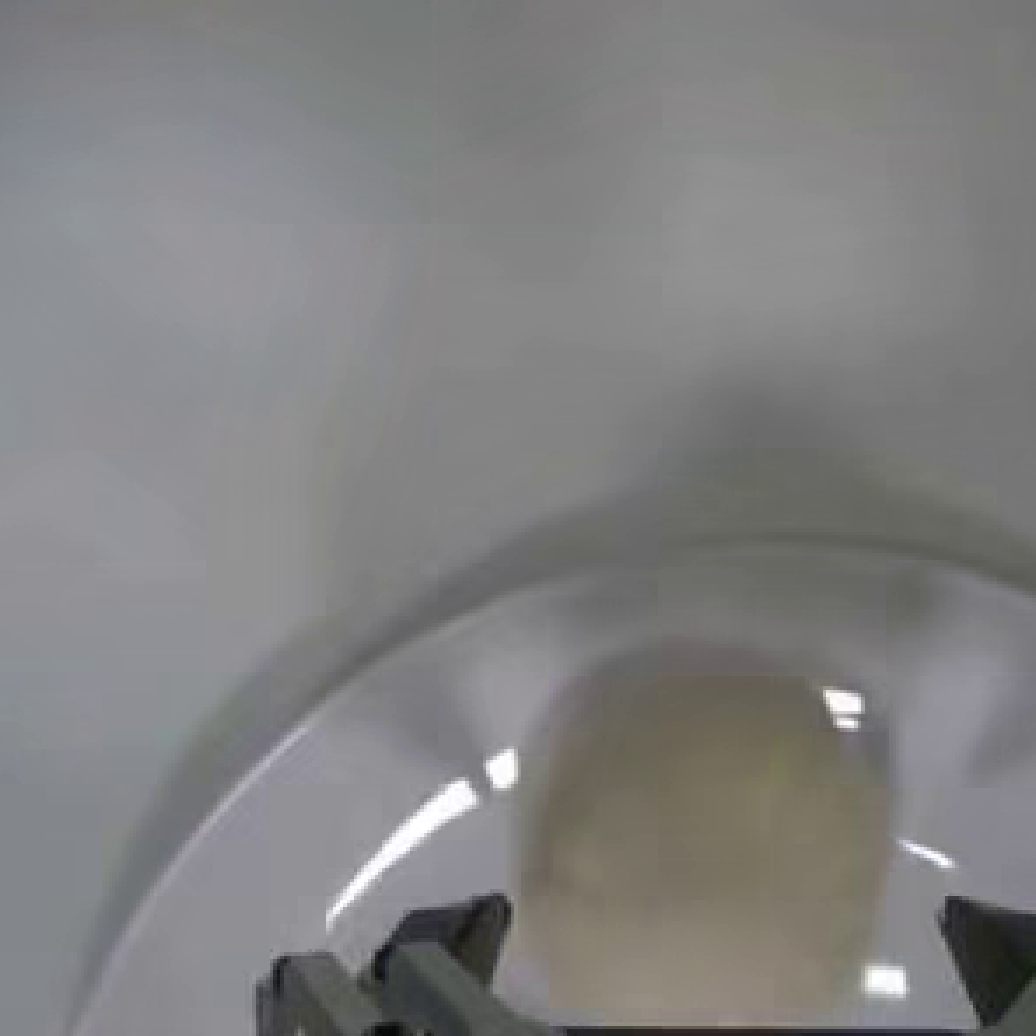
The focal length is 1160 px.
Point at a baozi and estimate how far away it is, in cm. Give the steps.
Position in the image: (708, 838)
Edges: (512, 831), (894, 831)
Size in pixels = 894 - 512 = 382 px
Real size ≈ 8.8 cm
Distance from the camera = focal length × real size / size in pixels = 1160 × 8.8 / 382 = 26.7 cm
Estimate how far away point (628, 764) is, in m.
0.27
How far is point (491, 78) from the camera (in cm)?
28.8
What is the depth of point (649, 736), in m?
0.27
